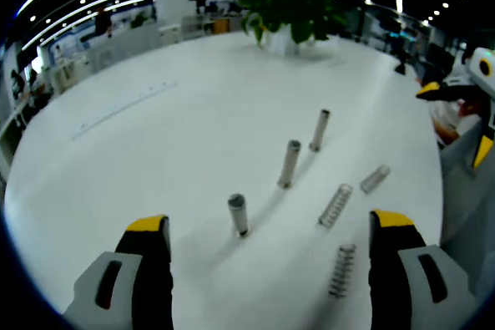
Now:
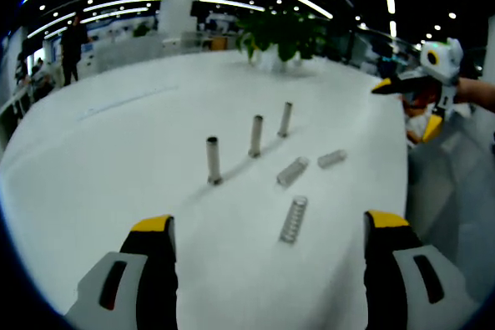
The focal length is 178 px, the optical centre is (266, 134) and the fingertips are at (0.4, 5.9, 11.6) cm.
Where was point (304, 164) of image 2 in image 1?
[347, 193]
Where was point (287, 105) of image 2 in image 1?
[323, 114]
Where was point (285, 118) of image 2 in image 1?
[319, 130]
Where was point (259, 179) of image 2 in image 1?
[294, 217]
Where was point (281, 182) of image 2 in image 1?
[323, 222]
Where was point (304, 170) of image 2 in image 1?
[347, 199]
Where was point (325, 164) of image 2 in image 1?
[369, 188]
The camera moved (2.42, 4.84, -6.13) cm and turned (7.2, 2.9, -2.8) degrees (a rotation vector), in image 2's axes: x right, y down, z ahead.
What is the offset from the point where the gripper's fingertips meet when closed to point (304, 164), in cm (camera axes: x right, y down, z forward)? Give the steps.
Same point in image 1: (347, 193)
Lens distortion: too large to triangulate
Estimated depth: about 22.8 cm
Right of the camera = (x - centre x) * depth / focal length = (304 - 266) * 22.8 / 178 = 4.9 cm
Down from the camera = (y - centre y) * depth / focal length = (164 - 134) * 22.8 / 178 = 3.8 cm
From the fingertips = (right, down, depth) - fingertips = (4.9, 3.8, 22.8) - (0.4, 5.9, 11.6) = (4.5, -2.1, 11.2) cm
Between the fingers? no
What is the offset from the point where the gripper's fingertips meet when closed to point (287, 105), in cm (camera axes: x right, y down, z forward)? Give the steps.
Same point in image 1: (323, 114)
Lens distortion: small
With the camera's turn undone = (323, 114) rotated by (-7.2, -2.9, 2.8) degrees = (313, 139)
Shift in y = 139 - 105 = 34 px
Pixels from centre = 139 - 134 = 5 px
Depth = (focal length * move down - pixels from centre * move ahead) / shift = (178 * 4.84 - 5 * (-6.13)) / 34 = (861.52 - (-30.65)) / 34 = 892.17 / 34 = 26.2 cm
Right of the camera = (x - centre x) * depth / focal length = (287 - 266) * 26.2 / 178 = 3.1 cm
Down from the camera = (y - centre y) * depth / focal length = (105 - 134) * 26.2 / 178 = -4.3 cm
From the fingertips = (right, down, depth) - fingertips = (3.1, -4.3, 26.2) - (0.4, 5.9, 11.6) = (2.7, -10.2, 14.6) cm
Between the fingers? no
